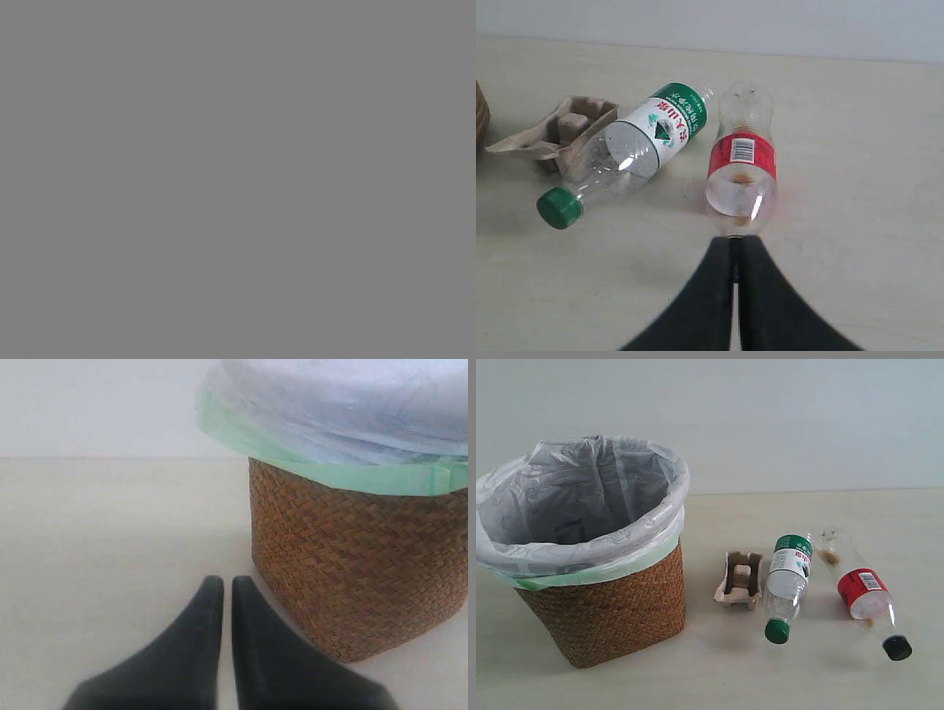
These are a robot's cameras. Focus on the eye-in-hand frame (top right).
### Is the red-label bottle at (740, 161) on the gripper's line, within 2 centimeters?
nope

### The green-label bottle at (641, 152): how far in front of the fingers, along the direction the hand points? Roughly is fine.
25 centimeters

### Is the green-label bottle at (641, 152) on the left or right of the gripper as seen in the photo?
left

